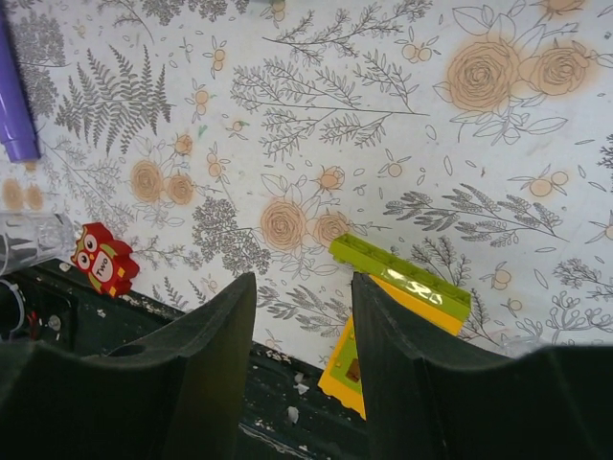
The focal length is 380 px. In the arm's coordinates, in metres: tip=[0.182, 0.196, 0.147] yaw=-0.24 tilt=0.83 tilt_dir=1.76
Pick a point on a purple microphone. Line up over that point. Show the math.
Purple microphone: pixel (17, 138)
Where the gripper would land: (382, 237)
Offset right in the image ≈ -0.375 m
Offset up in the image ≈ 0.086 m
Image right, in the arm's axes = (cos(yaw), sin(yaw)) = (cos(-0.24), sin(-0.24)) = (0.971, -0.238)
Image up, in the arm's axes = (-sin(yaw), cos(yaw)) = (0.238, 0.971)
Move = offset right * image right + offset up * image up = -0.375 * (0.971, -0.238) + 0.086 * (0.238, 0.971) = (-0.344, 0.173) m
Goal = tip + move = (0.182, 0.196) + (-0.344, 0.173) = (-0.162, 0.369) m
Length of the move = sqrt((-0.344)^2 + 0.173^2) = 0.385 m
Lined up already (within 0.02 m)? 0.385 >= 0.02, so no
